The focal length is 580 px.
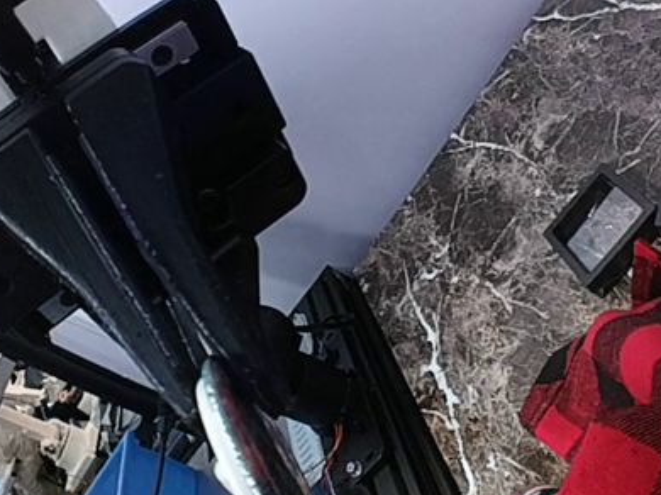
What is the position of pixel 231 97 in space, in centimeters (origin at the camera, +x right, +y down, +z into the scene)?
(-2.8, -4.2, 15.9)

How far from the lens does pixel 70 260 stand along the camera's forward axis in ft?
0.328

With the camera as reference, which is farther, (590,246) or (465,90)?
(465,90)

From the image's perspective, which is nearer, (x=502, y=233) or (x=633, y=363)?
(x=633, y=363)

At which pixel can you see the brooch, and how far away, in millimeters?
(268, 478), 76 millimeters

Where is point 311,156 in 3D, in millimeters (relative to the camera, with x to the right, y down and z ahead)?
(-22, -102, 651)

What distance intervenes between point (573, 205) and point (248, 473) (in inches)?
14.35

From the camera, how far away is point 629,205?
36.1 centimetres

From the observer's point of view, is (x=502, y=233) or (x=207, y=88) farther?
(x=502, y=233)

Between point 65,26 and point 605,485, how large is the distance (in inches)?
9.00

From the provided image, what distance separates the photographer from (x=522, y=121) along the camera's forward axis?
51.6 centimetres

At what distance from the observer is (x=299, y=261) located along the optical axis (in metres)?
0.706

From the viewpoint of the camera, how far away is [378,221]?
70.4 centimetres

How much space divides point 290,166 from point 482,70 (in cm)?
54.2

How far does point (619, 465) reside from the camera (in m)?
0.120

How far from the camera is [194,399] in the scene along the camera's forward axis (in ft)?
0.297

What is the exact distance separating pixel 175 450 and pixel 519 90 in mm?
715

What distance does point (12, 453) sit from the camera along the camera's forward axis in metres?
2.867
